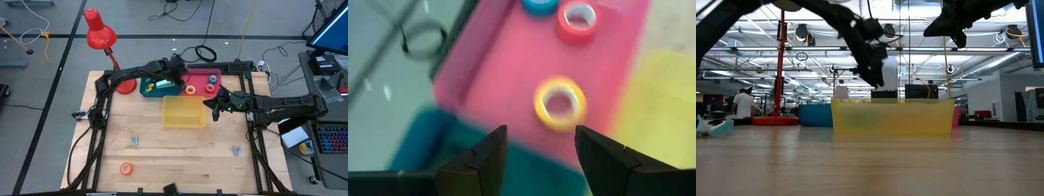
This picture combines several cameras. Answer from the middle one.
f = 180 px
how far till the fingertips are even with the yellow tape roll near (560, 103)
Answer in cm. Looks like 11.4 centimetres.
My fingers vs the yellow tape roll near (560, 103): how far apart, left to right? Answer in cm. That's 3.7 centimetres right.
